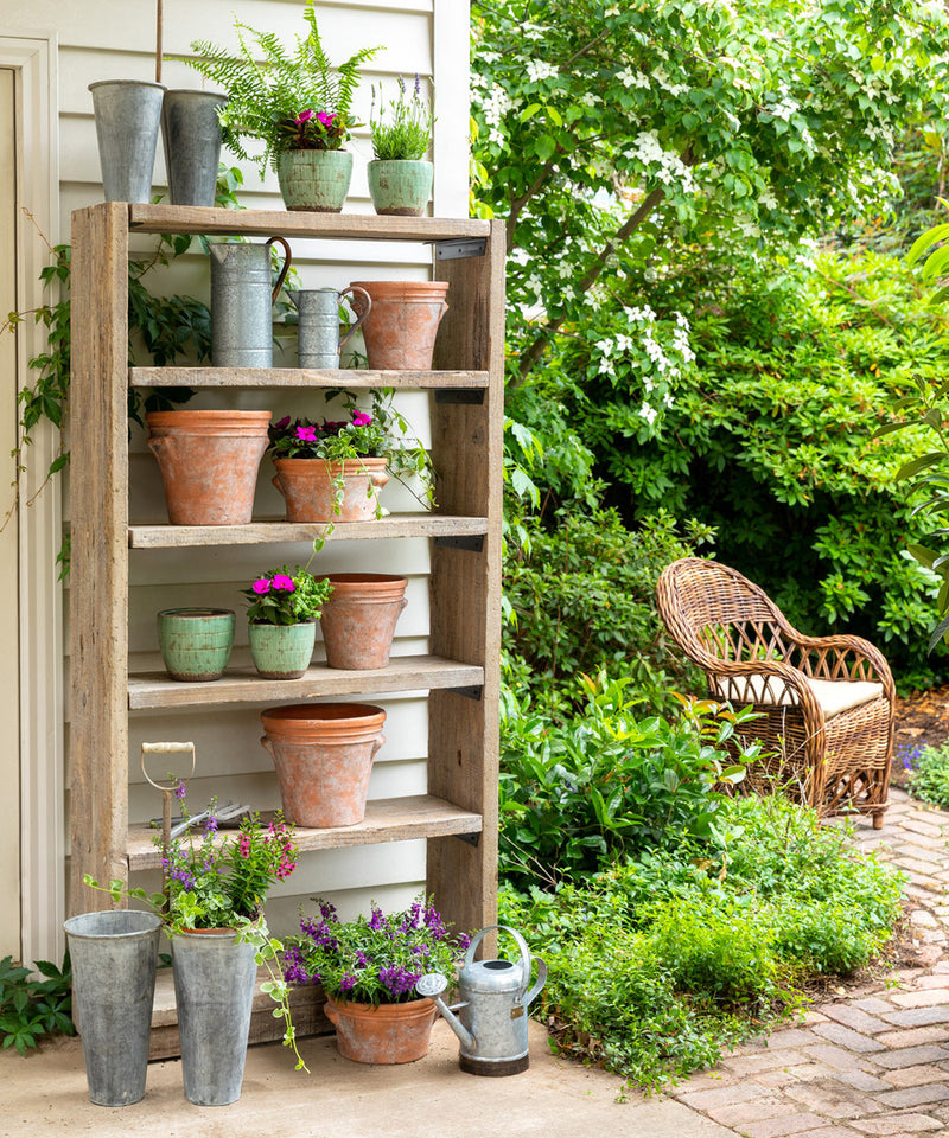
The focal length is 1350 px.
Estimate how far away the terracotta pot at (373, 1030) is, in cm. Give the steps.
Edge pixels: (324, 1012), (436, 1013)
Physical span ≈ 25.1 cm
Span in the image = √((436 − 324)² + (1013 − 1012)²) = 112 px
Depth = focal length × physical span / span in the image = 1350 × 25.1 / 112 = 302.5 cm
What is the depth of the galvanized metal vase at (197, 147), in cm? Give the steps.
Edge pixels: (196, 89), (182, 205)
Physical span ≈ 25.7 cm
Span in the image = √((196 − 182)² + (205 − 89)²) = 117 px
Depth = focal length × physical span / span in the image = 1350 × 25.7 / 117 = 296.5 cm
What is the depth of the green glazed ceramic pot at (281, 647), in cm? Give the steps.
Edge pixels: (250, 647), (314, 647)
Physical span ≈ 14.6 cm
Span in the image = 314 − 250 = 64 px
Depth = focal length × physical span / span in the image = 1350 × 14.6 / 64 = 308.0 cm
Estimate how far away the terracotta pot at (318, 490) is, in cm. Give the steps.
Edge pixels: (273, 480), (388, 479)
Physical span ≈ 27.0 cm
Span in the image = √((388 − 273)² + (480 − 479)²) = 115 px
Depth = focal length × physical span / span in the image = 1350 × 27.0 / 115 = 317.0 cm
